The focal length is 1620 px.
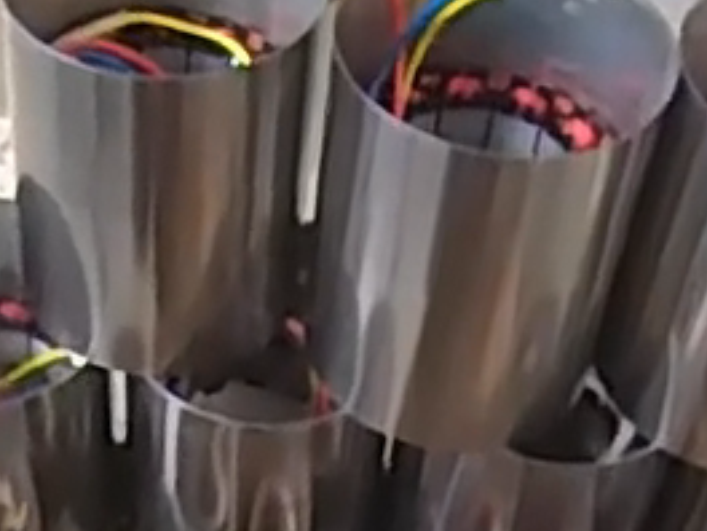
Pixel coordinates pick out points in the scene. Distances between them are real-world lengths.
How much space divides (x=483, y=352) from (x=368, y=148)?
0.108 m

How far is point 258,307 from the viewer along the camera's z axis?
67.7 cm

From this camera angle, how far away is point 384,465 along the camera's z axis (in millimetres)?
745

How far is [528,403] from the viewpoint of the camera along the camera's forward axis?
0.664 metres

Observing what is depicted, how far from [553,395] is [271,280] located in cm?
12.4

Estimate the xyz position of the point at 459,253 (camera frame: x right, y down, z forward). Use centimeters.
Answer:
(3.9, -0.5, 61.1)

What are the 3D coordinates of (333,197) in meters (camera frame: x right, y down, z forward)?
(-0.008, -0.026, 0.621)

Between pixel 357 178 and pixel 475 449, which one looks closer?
pixel 357 178

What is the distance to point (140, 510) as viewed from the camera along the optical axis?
30.01 inches

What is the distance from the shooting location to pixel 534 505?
0.713 metres

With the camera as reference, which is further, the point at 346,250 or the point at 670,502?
the point at 670,502

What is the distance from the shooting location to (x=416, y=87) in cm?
66.1

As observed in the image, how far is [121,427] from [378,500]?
126 millimetres

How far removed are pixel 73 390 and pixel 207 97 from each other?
0.177m

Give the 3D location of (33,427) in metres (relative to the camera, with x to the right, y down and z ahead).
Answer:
(-0.141, 0.072, 0.709)

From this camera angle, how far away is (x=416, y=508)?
0.744m

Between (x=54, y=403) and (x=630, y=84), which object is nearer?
(x=630, y=84)

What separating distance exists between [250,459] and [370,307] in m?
0.113

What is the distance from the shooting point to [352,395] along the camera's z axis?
0.669 metres

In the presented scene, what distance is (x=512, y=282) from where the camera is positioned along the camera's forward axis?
619 millimetres
